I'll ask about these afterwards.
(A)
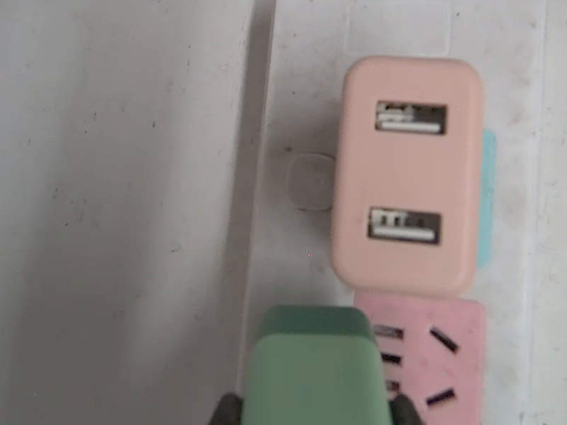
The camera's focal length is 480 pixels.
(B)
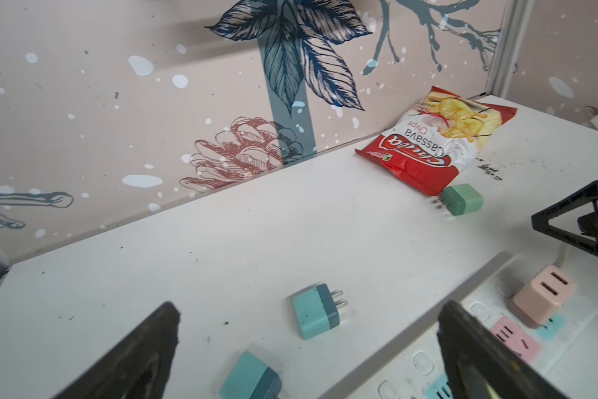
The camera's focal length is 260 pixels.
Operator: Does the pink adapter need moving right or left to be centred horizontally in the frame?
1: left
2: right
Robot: 1
